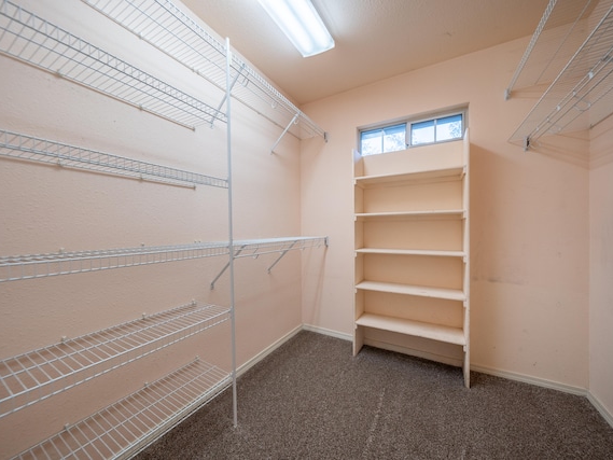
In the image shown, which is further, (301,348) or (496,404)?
(301,348)

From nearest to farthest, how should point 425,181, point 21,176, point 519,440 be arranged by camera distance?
point 21,176 → point 519,440 → point 425,181

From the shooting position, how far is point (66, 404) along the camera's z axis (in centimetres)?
94

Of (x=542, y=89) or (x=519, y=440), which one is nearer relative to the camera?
(x=519, y=440)

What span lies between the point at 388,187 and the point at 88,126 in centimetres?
214

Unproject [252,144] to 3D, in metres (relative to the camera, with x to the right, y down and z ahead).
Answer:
(-0.48, -0.74, 1.99)

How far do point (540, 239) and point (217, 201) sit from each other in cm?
235

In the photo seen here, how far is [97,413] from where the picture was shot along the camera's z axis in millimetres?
1038

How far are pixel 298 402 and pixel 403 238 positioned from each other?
156cm

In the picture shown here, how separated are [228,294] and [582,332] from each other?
97.2 inches

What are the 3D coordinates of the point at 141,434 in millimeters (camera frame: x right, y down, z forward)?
(-850, 1051, 1150)

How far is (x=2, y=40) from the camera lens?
0.81 meters

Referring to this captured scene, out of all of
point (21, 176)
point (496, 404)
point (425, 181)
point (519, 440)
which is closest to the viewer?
point (21, 176)

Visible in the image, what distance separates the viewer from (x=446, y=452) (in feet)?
4.03

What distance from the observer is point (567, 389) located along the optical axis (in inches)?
66.1

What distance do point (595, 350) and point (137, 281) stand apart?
2842 millimetres

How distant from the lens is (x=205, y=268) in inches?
60.8

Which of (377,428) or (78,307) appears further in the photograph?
(377,428)

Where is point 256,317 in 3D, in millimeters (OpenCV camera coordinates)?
(-439, 760, 1992)

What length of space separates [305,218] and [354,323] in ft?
3.92

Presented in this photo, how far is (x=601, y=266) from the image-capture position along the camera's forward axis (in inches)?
60.0

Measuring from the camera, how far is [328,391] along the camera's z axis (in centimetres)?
163

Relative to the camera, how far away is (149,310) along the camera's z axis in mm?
1244
